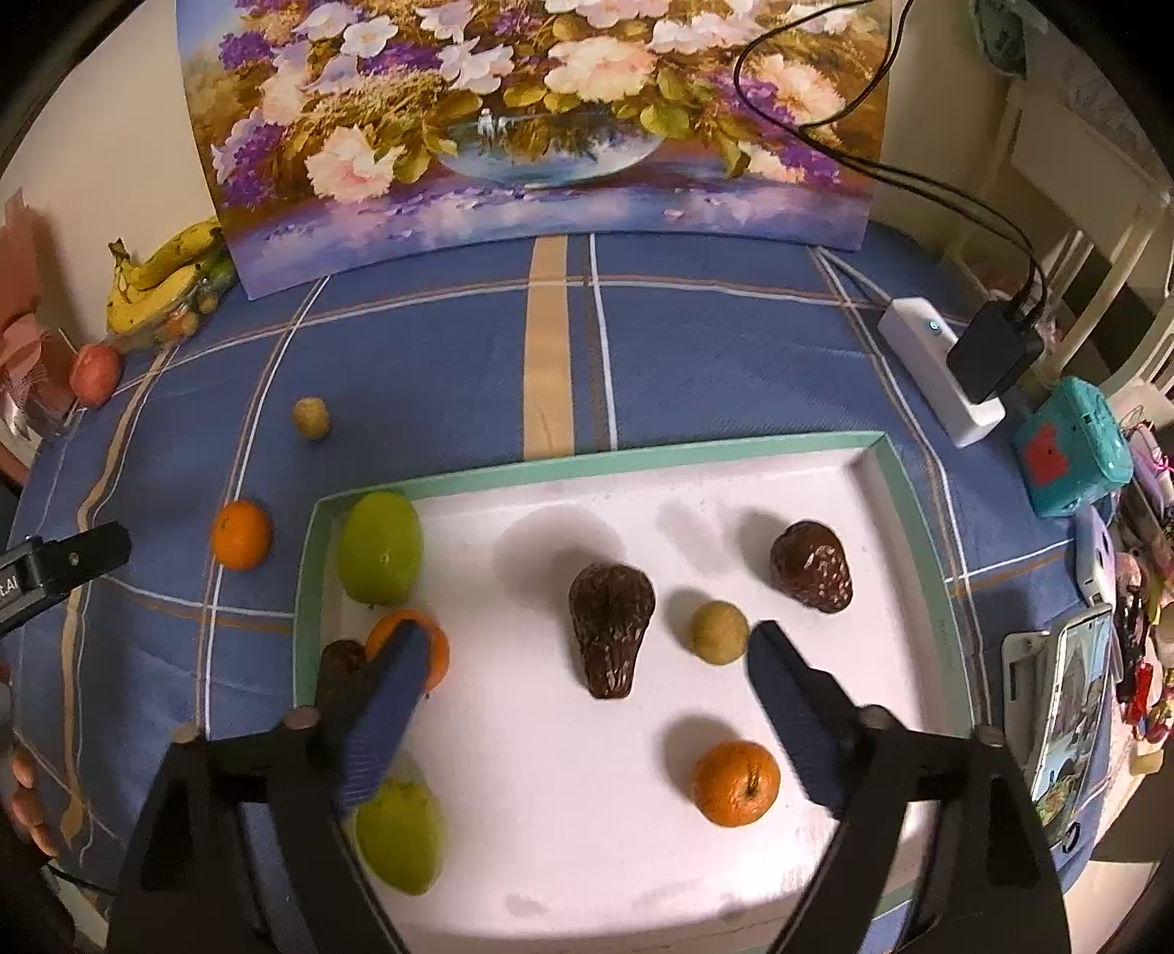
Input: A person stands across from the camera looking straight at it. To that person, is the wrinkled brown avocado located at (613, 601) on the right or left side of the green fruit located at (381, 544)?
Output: left
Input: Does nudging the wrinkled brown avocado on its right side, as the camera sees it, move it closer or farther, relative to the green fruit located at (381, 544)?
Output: closer
